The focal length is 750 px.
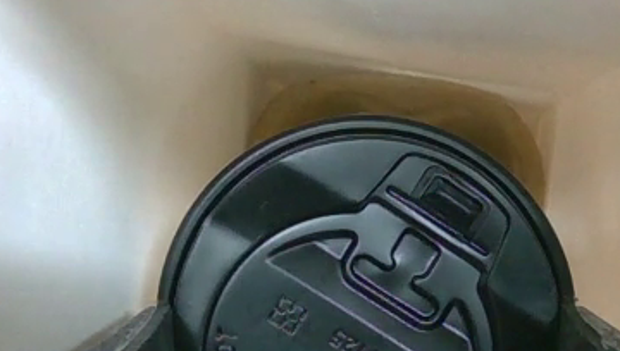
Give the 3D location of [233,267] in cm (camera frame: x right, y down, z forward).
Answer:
(-1.5, 1.8, 14.9)

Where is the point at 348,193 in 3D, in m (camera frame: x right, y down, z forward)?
(0.008, 0.004, 0.147)

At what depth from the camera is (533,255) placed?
0.469ft

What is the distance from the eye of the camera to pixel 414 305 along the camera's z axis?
0.15m

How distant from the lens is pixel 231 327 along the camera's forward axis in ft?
0.48

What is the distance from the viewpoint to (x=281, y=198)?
148 millimetres

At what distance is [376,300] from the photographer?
0.15 m

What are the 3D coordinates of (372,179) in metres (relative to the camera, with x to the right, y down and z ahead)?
(0.013, 0.001, 0.147)

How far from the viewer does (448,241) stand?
0.475 ft

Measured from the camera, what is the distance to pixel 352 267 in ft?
0.48

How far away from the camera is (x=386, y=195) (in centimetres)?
14.6

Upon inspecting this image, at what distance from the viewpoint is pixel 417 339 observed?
0.14 metres
